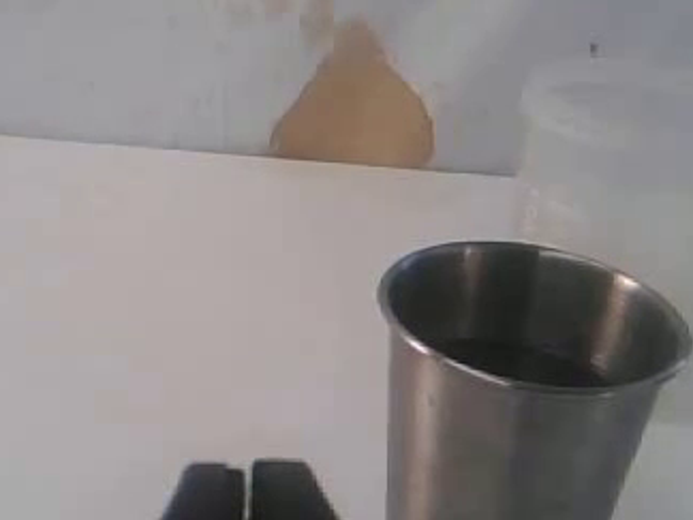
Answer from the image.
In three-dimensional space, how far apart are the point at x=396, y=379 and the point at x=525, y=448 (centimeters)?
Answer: 4.1
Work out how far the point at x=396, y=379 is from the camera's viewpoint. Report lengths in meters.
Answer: 0.315
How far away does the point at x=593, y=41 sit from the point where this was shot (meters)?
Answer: 0.680
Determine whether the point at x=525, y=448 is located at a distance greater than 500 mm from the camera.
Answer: nope
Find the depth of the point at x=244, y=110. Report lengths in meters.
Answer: 0.693
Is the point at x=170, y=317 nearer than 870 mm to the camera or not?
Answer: yep
